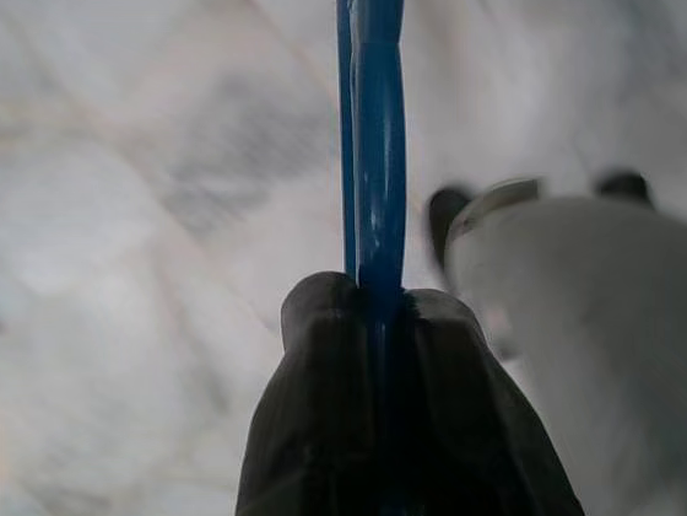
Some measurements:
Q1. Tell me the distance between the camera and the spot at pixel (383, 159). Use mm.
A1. 81 mm

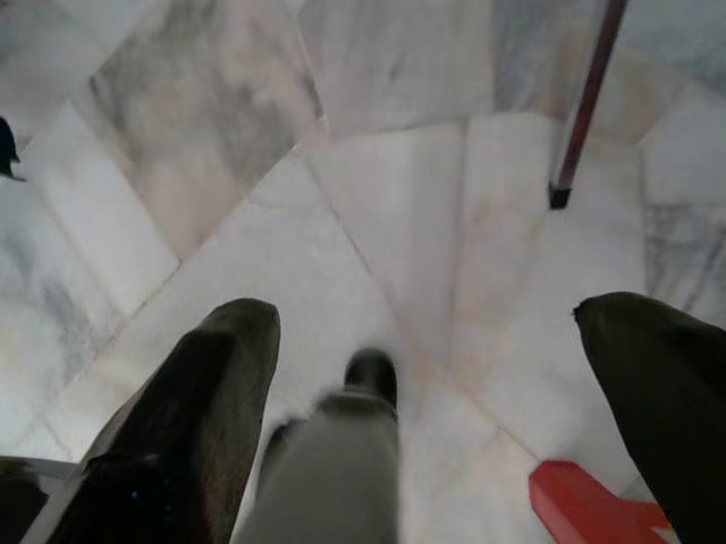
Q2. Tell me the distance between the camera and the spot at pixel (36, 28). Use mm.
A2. 737 mm

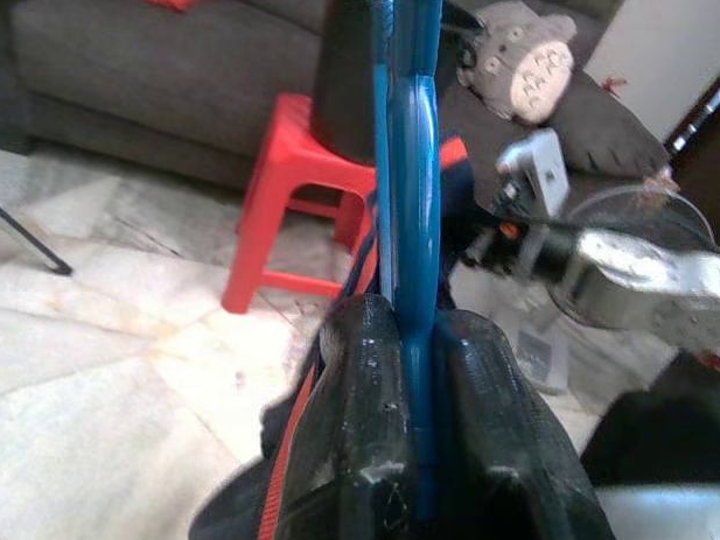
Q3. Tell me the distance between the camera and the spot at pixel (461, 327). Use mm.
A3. 80 mm

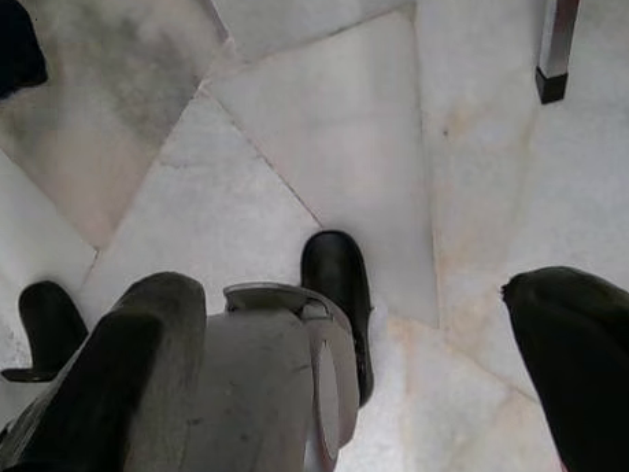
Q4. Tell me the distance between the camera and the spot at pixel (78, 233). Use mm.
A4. 663 mm

